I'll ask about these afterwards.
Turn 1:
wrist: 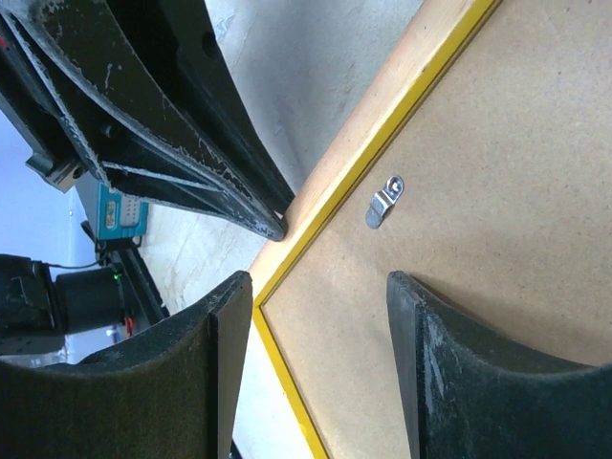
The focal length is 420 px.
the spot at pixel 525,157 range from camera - 4.5 inches
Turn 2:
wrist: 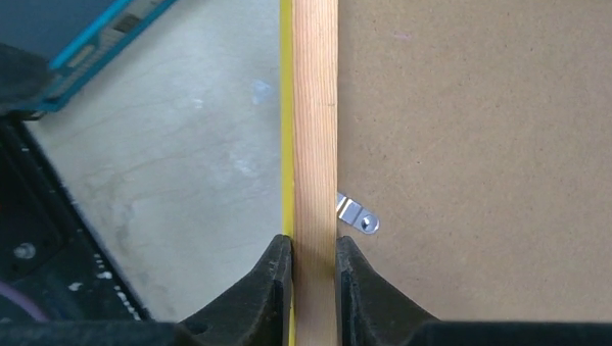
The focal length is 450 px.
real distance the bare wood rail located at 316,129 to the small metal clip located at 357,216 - 1.4 inches
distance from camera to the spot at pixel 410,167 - 6.0 inches
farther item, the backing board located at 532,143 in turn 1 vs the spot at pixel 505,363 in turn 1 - the backing board located at 532,143 in turn 1
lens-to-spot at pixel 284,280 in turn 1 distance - 8.4 inches
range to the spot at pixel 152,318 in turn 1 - 15.7 inches
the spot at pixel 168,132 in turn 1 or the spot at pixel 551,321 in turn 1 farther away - the spot at pixel 168,132 in turn 1
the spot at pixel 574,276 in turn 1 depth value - 4.3 inches
